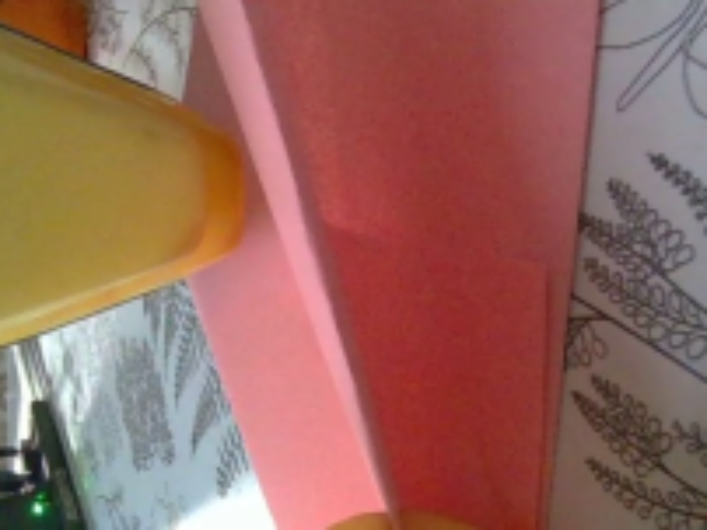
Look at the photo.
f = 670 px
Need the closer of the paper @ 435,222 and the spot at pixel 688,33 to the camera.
spot at pixel 688,33
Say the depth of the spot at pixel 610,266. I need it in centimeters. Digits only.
7.3
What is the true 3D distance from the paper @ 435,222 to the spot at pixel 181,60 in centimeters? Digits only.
12.7
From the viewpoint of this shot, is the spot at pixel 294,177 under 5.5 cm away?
No
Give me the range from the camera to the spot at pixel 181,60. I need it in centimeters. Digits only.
19.1
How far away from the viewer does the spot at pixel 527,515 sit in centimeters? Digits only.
8.4
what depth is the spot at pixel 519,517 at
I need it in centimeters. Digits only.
8.4
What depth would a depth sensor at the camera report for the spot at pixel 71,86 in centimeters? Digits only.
7.3
